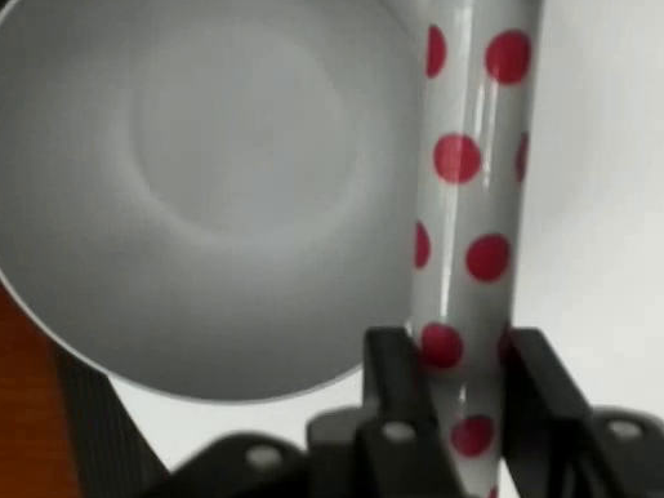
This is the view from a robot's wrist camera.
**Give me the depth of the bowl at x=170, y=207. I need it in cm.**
38.6 centimeters

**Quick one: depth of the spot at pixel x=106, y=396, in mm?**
1322 millimeters

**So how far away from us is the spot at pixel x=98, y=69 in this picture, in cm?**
34.7 centimeters

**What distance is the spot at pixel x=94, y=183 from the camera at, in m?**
0.366 meters

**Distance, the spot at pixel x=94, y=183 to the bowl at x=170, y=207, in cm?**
3.4 centimeters

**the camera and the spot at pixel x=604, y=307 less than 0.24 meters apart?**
no

